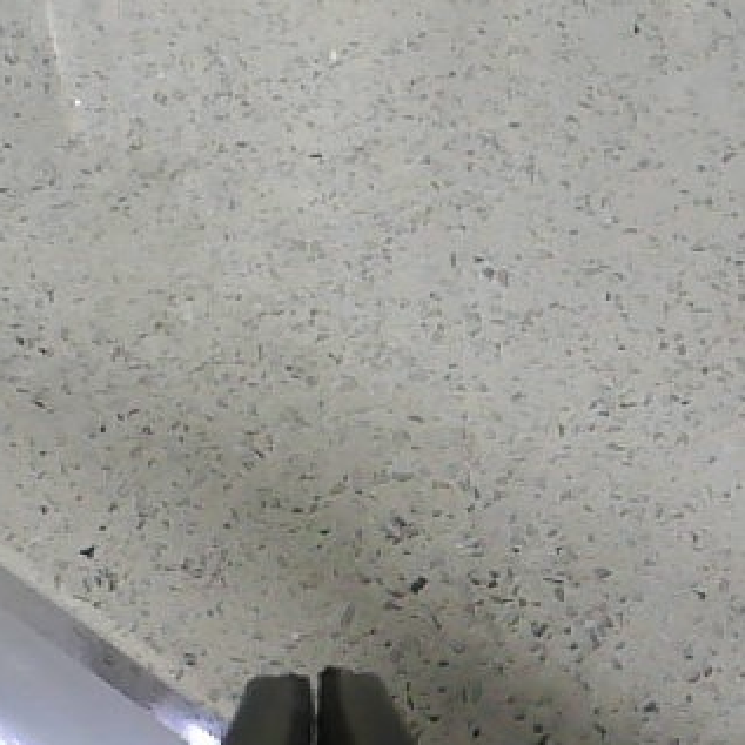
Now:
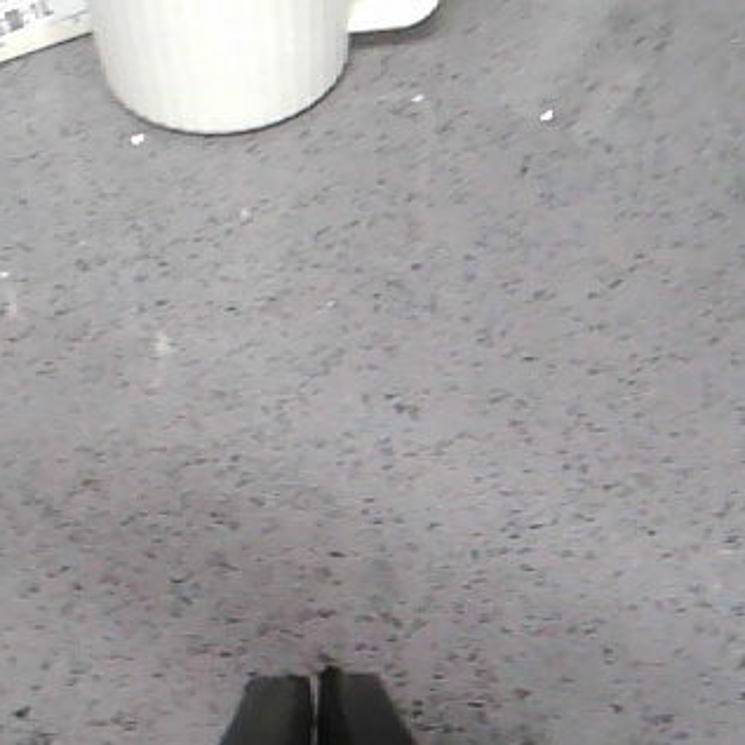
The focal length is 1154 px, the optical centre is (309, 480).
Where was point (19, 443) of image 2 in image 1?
[91, 279]
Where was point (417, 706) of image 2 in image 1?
[492, 577]
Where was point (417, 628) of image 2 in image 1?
[496, 499]
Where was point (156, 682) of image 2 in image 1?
[225, 533]
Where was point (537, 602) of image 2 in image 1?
[623, 482]
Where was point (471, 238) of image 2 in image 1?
[575, 98]
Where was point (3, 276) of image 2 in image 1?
[77, 104]
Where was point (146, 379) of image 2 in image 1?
[224, 223]
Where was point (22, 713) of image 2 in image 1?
[88, 551]
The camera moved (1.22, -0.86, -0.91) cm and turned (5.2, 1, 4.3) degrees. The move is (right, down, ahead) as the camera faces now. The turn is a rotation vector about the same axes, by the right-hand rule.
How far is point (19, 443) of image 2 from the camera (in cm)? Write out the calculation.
Same point in image 1: (91, 279)
Lens distortion: small
With the camera's turn undone = (91, 279) rotated by (-5.2, -1, -4.3) degrees = (62, 402)
Shift in x = 62 - 19 = 43 px
Pixels from centre = 62 - 309 = -247 px
Depth = (focal length × move right - pixels from centre × move ahead) / shift = (1154 × 1.22 - (-247) × (-0.91)) / 43 = (1407.88 - 224.77) / 43 = 1183.11 / 43 = 27.5 cm
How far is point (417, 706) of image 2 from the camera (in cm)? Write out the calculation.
Same point in image 1: (492, 577)
Lens distortion: small
With the camera's turn undone = (492, 577) rotated by (-5.2, -1, -4.3) degrees = (484, 670)
Shift in x = 484 - 417 = 67 px
Pixels from centre = 484 - 309 = 175 px
Depth = (focal length × move right - pixels from centre × move ahead) / shift = (1154 × 1.22 - 175 × (-0.91)) / 67 = (1407.88 - (-159.25)) / 67 = 1567.13 / 67 = 23.4 cm
